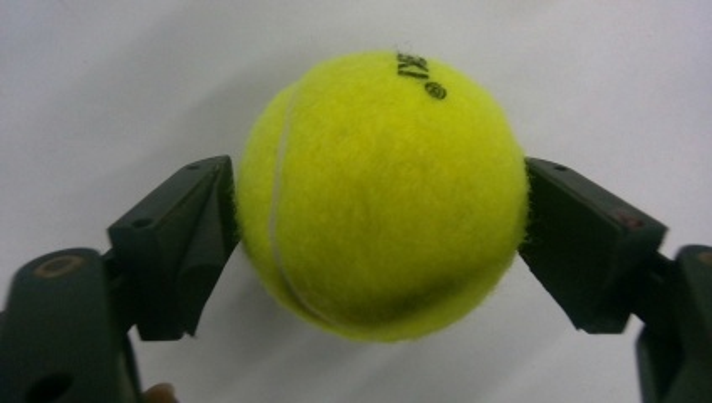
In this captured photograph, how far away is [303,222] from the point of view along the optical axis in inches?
2.39

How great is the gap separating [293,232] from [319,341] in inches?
3.32

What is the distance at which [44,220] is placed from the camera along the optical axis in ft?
0.356

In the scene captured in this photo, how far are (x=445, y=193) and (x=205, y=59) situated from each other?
3.41 inches

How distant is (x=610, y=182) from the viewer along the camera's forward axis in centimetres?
14.1

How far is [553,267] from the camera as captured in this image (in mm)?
74

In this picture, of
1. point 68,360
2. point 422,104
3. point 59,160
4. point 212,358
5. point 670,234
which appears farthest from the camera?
point 670,234

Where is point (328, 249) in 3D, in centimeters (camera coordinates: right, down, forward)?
(-0.5, 0.8, 6.1)

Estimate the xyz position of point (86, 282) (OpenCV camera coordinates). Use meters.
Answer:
(-0.040, 0.012, 0.053)

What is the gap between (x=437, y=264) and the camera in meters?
0.062

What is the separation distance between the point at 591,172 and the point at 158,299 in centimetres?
14.8

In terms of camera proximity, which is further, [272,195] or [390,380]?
[390,380]

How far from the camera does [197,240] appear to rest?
0.231 feet

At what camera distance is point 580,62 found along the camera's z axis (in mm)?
129

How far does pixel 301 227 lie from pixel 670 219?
0.542 feet

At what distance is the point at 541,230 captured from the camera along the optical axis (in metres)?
0.078

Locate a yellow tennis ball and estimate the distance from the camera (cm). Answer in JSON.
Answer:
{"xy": [382, 197], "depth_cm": 5.8}

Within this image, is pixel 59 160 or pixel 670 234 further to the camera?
pixel 670 234
